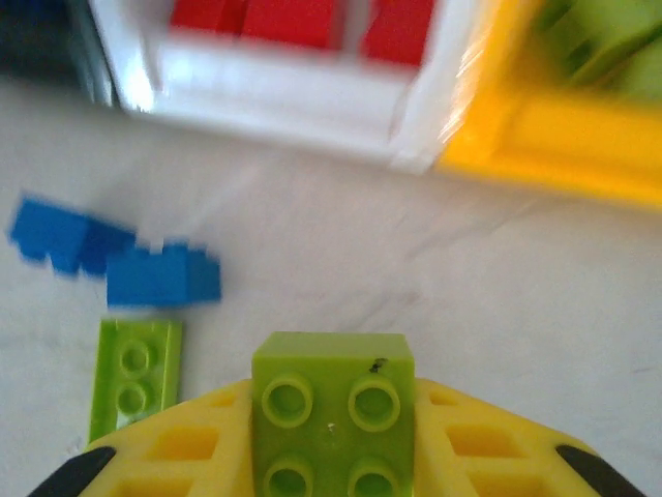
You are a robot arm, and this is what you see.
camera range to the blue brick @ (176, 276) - 144 mm
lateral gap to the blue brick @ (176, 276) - 55 mm to the left
